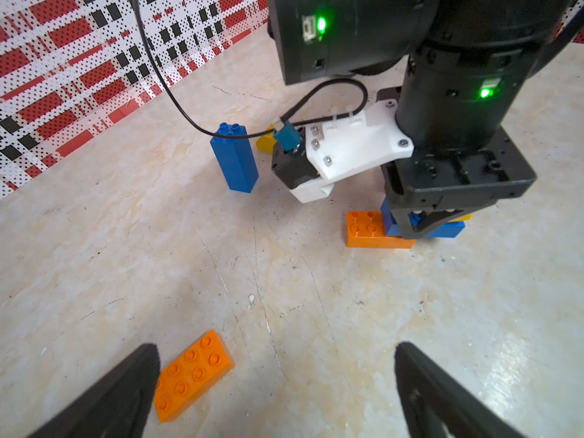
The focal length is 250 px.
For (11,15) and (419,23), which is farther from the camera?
(11,15)

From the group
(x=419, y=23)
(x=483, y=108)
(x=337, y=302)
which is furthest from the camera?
(x=337, y=302)

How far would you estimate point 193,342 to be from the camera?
0.748ft

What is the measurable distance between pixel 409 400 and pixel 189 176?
1.149ft

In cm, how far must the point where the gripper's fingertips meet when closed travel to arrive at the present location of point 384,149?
13.1

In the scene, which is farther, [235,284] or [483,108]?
[235,284]

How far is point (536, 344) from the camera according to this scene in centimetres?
20.6

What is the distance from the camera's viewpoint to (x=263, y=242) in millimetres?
280

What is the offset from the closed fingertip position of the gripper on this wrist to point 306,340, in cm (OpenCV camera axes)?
(1.9, 5.1, 12.5)

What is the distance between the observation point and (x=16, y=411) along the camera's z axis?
20.7 centimetres

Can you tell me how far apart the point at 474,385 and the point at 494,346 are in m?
0.035

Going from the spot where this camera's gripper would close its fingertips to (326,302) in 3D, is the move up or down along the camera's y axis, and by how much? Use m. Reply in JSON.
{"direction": "down", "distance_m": 0.025}

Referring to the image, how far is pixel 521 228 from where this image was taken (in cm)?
26.1

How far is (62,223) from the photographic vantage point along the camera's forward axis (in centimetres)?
33.0

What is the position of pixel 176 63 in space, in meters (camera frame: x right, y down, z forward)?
(-0.278, -0.347, 0.562)

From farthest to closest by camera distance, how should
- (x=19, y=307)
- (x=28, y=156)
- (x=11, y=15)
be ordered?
(x=28, y=156) > (x=11, y=15) > (x=19, y=307)

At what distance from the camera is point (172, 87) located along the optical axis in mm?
521

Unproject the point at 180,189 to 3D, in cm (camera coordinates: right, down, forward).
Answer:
(-16.2, -3.9, 34.2)

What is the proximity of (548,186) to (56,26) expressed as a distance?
2.377 ft

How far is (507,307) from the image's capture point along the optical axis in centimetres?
22.2

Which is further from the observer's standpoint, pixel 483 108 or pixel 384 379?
pixel 384 379

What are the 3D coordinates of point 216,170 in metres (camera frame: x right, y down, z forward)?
(-0.112, -0.067, 0.356)

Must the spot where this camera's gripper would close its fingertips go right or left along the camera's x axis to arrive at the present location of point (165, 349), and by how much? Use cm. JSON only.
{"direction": "left", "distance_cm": 11.4}

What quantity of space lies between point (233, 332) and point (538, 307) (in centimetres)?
26.1

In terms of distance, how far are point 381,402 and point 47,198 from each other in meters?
0.514

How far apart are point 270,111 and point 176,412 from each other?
15.71 inches

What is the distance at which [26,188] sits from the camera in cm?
38.4
